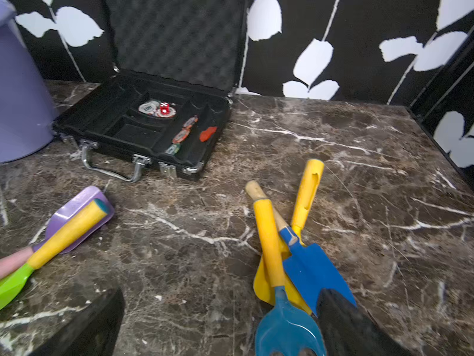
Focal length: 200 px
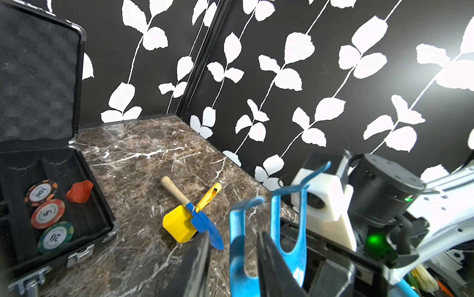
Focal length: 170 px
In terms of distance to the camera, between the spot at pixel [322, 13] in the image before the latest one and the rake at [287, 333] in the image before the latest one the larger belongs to the spot at pixel [322, 13] in the image before the latest one.
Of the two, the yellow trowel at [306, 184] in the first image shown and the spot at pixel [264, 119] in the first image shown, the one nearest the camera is the yellow trowel at [306, 184] in the first image shown.
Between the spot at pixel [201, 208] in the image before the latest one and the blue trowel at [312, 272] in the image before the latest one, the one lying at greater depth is the spot at pixel [201, 208] in the image before the latest one.
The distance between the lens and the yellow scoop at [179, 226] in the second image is 35 centimetres.
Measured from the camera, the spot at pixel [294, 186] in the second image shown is 13 centimetres away.
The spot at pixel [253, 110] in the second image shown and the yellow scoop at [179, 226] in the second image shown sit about 51 centimetres from each other.
